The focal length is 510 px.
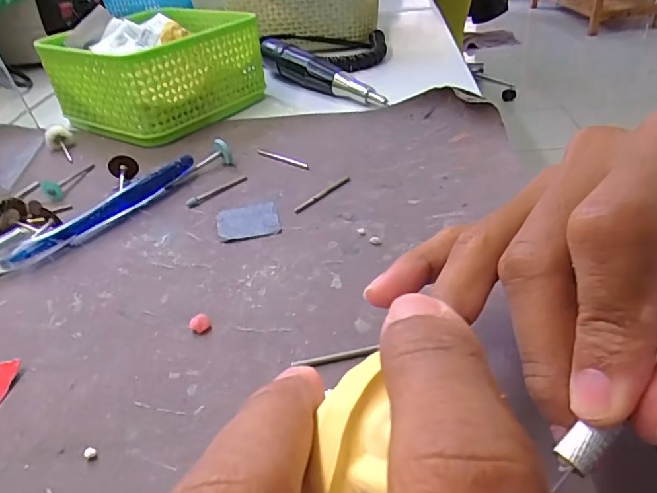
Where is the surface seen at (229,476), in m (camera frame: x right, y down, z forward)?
(-0.013, 0.030, 0.067)

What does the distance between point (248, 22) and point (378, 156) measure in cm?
16.6

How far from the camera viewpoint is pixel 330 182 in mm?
294

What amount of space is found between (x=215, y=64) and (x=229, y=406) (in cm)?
28.5

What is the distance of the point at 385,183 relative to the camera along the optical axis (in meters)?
0.29

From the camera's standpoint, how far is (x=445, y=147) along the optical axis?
319 mm

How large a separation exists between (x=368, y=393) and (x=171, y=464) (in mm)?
95

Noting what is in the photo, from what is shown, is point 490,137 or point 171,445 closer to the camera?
point 171,445

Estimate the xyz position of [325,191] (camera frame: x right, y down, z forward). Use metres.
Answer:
(-0.002, -0.030, 0.280)

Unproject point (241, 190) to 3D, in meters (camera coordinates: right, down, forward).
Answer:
(-0.051, -0.033, 0.298)

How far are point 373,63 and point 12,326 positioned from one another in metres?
0.37

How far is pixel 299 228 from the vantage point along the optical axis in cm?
25.7

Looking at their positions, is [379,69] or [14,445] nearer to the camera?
[14,445]

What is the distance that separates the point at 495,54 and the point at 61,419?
2848 millimetres

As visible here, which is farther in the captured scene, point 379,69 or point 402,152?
point 379,69

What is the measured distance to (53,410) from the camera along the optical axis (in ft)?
0.58

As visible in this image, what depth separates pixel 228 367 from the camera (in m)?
0.19

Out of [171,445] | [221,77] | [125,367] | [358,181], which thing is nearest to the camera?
[171,445]

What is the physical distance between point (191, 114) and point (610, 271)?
0.32 m

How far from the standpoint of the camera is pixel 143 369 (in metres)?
0.19

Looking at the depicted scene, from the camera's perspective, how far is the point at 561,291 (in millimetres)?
126

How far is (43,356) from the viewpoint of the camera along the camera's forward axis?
0.20 meters

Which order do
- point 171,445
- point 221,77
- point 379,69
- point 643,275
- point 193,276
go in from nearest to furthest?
point 643,275
point 171,445
point 193,276
point 221,77
point 379,69
